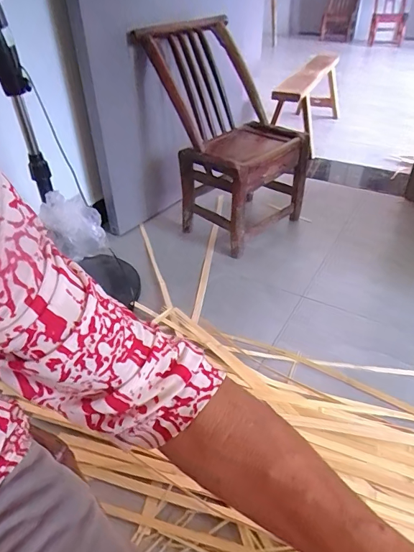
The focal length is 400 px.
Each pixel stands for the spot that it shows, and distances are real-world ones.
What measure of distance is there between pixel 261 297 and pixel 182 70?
0.82 m

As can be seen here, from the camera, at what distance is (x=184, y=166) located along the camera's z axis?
139.3 centimetres

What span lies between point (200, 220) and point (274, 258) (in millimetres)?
301

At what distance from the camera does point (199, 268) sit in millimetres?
1462

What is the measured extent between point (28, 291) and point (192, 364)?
0.409 ft

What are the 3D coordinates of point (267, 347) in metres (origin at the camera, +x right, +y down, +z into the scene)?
(0.155, 0.183, 1.024)

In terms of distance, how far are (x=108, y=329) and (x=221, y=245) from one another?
3.920ft

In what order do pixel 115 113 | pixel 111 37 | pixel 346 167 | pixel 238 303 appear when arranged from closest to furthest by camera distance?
1. pixel 111 37
2. pixel 115 113
3. pixel 238 303
4. pixel 346 167

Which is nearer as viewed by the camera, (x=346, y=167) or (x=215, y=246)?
(x=215, y=246)

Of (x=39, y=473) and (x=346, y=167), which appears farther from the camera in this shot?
(x=346, y=167)

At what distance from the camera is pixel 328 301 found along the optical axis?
3.819 ft

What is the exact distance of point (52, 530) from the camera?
0.29 meters

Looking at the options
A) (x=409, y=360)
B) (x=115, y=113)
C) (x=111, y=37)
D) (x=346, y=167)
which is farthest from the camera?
(x=346, y=167)

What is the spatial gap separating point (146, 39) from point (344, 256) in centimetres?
93.8

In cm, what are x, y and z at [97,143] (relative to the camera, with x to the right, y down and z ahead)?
(-36.0, -43.5, 131.6)

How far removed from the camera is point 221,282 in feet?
4.55

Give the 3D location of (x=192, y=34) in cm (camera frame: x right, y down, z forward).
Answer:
(-5.4, -88.4, 146.5)

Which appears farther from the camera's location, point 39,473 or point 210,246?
point 210,246

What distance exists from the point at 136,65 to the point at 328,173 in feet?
4.16

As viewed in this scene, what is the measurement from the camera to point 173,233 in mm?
1535

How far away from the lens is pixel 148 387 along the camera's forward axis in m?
0.28

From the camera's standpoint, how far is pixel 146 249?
4.856 ft

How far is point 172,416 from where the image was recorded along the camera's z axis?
28.4cm
